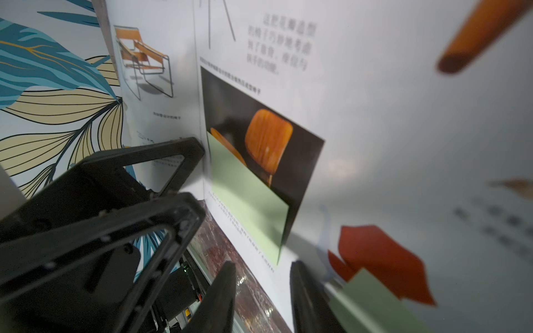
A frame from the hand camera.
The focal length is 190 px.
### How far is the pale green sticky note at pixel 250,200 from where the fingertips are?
3.5 cm.

